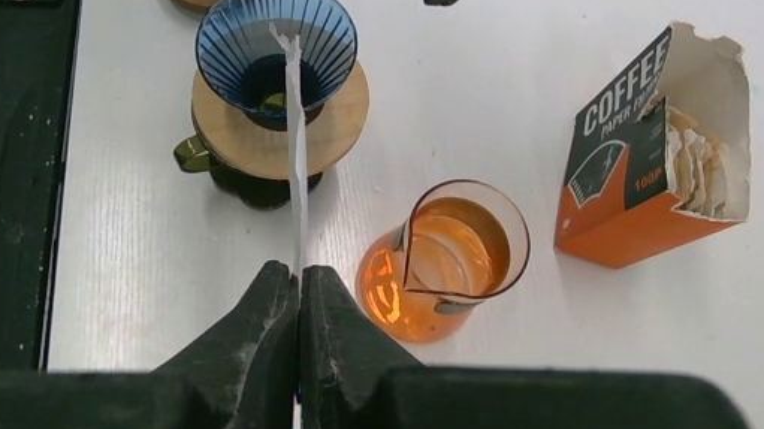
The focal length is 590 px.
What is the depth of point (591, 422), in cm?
3.1
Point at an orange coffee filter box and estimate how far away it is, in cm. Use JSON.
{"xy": [660, 157], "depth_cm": 36.6}
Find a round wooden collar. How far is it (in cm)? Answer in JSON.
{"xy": [254, 150], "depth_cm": 38.0}
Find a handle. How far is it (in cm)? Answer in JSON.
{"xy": [190, 153], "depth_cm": 40.2}
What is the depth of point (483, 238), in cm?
38.1
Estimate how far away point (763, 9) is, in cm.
58.6
